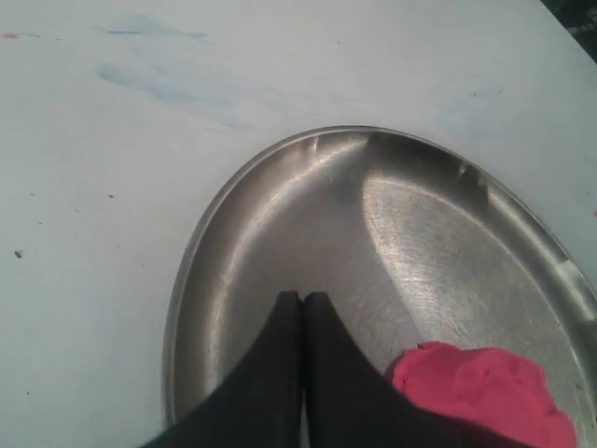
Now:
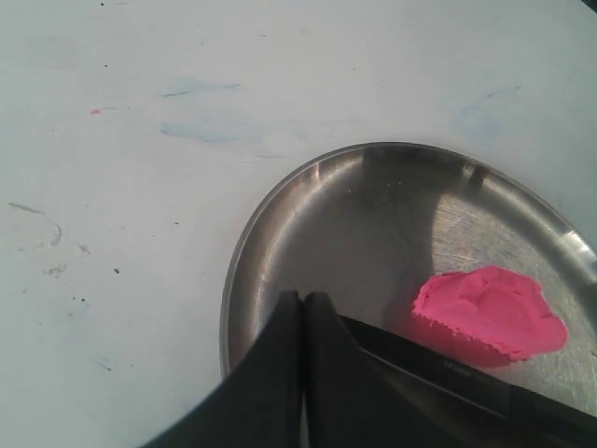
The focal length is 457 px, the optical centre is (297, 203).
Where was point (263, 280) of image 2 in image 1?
[225, 283]
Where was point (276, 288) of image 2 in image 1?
[241, 297]
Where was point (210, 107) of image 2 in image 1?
[167, 56]
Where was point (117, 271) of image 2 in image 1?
[19, 255]
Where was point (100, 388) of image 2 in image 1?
out of view
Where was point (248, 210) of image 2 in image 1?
[209, 190]
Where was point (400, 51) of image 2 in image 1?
[388, 32]
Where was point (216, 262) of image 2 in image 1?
[163, 254]
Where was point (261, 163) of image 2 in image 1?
[228, 134]
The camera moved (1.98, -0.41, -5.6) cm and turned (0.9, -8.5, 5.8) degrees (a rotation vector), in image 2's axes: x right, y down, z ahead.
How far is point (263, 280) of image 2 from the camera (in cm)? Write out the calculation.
In image 1: (225, 283)
Lens distortion: small
With the camera's turn undone = (225, 283) rotated by (-0.9, 8.5, -5.8) degrees = (302, 293)
Shift in x = 302 - 263 = 39 px
Pixels from centre = 302 - 297 = 5 px
Depth = (focal length * move right - pixels from centre * move ahead) / shift = (457 * 1.98 - 5 * (-5.6)) / 39 = (904.86 - (-28)) / 39 = 932.86 / 39 = 23.9 cm
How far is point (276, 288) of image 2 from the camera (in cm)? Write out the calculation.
In image 1: (241, 297)
Lens distortion: small
With the camera's turn undone = (241, 297) rotated by (-0.9, 8.5, -5.8) degrees = (319, 306)
Shift in x = 319 - 276 = 43 px
Pixels from centre = 319 - 297 = 22 px
Depth = (focal length * move right - pixels from centre * move ahead) / shift = (457 * 1.98 - 22 * (-5.6)) / 43 = (904.86 - (-123.2)) / 43 = 1028.06 / 43 = 23.9 cm
